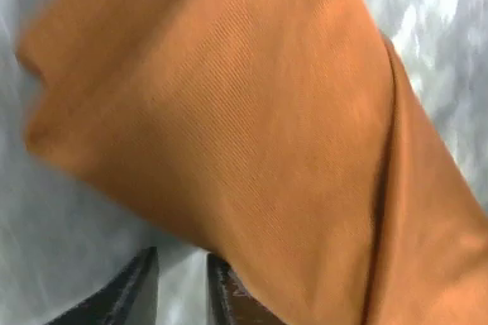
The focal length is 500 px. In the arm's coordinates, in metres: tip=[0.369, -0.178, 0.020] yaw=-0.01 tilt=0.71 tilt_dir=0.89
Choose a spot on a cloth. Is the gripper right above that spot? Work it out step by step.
Cloth: pixel (229, 94)
Going straight down, the gripper lands at: (169, 252)
Offset right in the picture ≈ 0.010 m
Offset up in the picture ≈ 0.050 m
Picture right, in the arm's axes = (cos(yaw), sin(yaw)) = (cos(-0.01), sin(-0.01)) = (1.000, -0.010)
Picture up, in the arm's axes = (-sin(yaw), cos(yaw)) = (0.010, 1.000)
Move = offset right × picture right + offset up × picture up = 0.010 × (1.000, -0.010) + 0.050 × (0.010, 1.000) = (0.011, 0.050) m
Target = tip + move = (0.369, -0.178) + (0.011, 0.050) = (0.380, -0.128) m
Length of the move = √(0.011² + 0.050²) = 0.051 m
Lined up (within 0.02 m)? 0.051 ≥ 0.02, so no
